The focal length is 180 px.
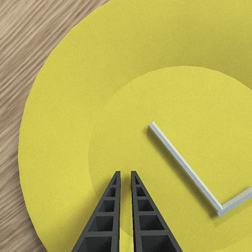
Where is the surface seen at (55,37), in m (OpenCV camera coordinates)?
(-0.058, -0.074, 0.149)

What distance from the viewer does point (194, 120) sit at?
0.13 meters

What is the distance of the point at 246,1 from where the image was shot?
0.11m

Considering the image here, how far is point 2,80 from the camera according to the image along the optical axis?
160mm

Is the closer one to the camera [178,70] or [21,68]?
[178,70]

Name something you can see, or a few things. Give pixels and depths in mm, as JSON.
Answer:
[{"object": "plate", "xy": [197, 101], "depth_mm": 128}, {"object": "hex key", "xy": [196, 179], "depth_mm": 126}]

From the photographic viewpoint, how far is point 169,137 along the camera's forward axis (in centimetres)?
13.3

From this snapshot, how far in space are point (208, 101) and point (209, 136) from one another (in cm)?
2.6

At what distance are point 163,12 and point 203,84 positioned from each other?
0.06 m

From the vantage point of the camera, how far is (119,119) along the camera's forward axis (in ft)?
0.46

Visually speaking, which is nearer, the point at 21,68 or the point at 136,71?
the point at 136,71

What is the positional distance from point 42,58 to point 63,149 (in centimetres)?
7.9

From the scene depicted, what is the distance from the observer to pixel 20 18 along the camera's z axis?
0.15 metres

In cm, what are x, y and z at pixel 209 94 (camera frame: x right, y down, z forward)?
(6.0, -2.3, 12.6)

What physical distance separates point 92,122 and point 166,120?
0.06m

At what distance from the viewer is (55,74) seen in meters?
0.13

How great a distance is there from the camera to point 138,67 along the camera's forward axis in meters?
0.13
